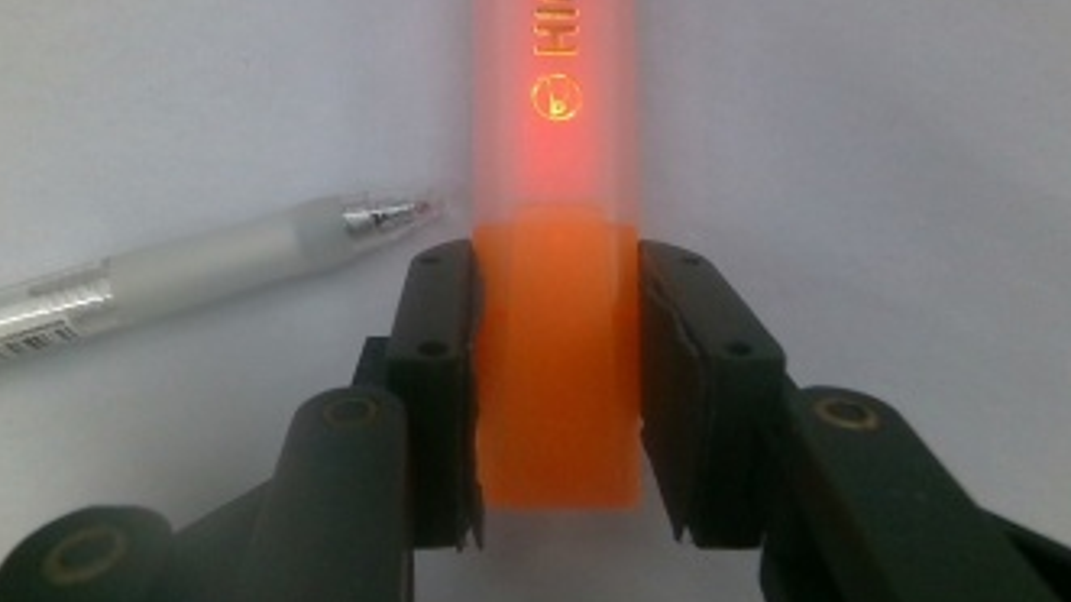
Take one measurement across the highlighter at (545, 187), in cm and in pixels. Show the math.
True size: about 2.0 cm
Endpoints: (473, 188), (635, 186)
Apparent size = sqrt((635 - 473)^2 + (188 - 186)^2) = 162 px
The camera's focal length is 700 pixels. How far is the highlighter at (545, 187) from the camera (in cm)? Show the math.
Distance from the camera = focal length * true size / apparent size = 700 * 2.0 / 162 = 8.6 cm
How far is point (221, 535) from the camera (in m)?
0.06
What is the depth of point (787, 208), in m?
0.12
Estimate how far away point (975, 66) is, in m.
0.12
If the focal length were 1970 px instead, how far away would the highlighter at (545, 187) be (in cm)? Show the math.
Distance from the camera = focal length * true size / apparent size = 1970 * 2.0 / 162 = 24.3 cm
